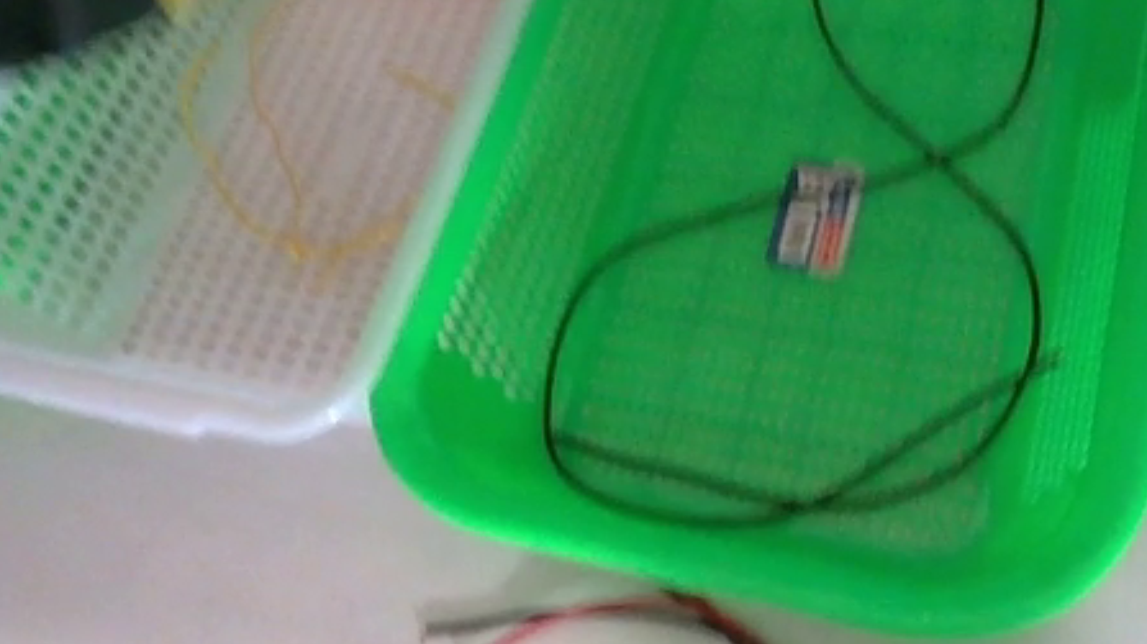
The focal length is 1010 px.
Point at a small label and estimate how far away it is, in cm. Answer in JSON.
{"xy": [822, 221], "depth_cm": 45.4}
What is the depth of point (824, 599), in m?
0.303
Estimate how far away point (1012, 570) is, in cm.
29.8
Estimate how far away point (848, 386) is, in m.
0.424
